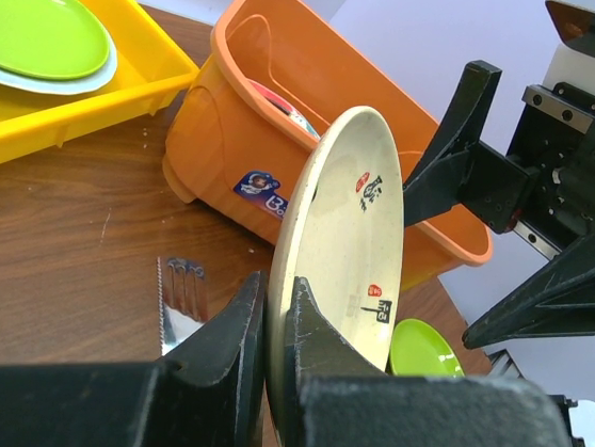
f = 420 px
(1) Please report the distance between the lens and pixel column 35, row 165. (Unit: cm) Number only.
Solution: 36.6
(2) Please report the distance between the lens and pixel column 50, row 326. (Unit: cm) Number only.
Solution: 30.6
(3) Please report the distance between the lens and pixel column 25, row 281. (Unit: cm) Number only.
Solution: 31.2
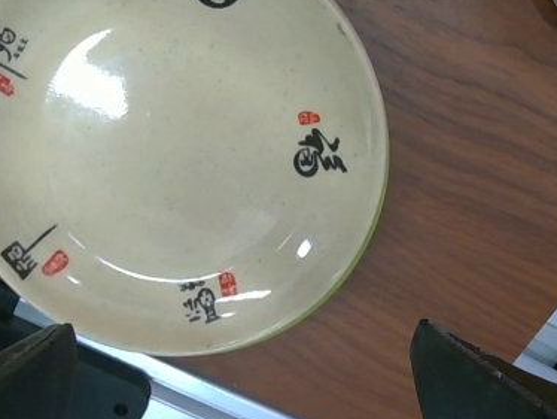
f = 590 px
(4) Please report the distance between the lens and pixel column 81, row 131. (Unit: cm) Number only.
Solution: 21.2
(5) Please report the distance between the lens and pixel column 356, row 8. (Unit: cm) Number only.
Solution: 21.4
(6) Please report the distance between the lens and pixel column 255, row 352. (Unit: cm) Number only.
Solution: 25.1
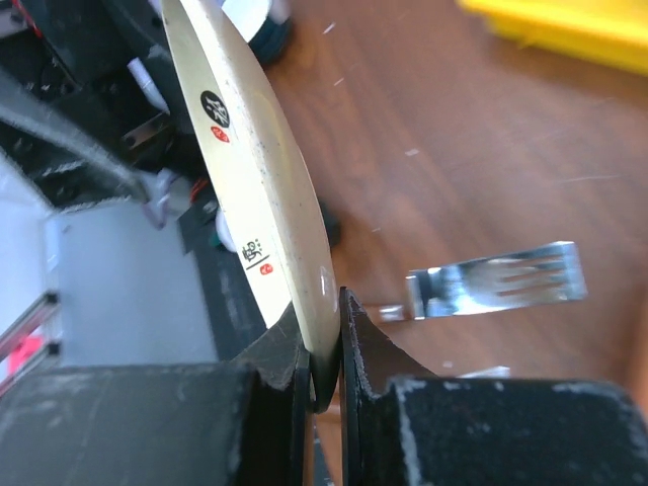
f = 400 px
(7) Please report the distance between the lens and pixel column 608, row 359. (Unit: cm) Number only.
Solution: 29.0
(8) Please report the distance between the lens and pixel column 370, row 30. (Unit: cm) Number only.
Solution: 48.0
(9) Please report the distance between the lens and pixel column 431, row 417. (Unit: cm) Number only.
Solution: 3.1
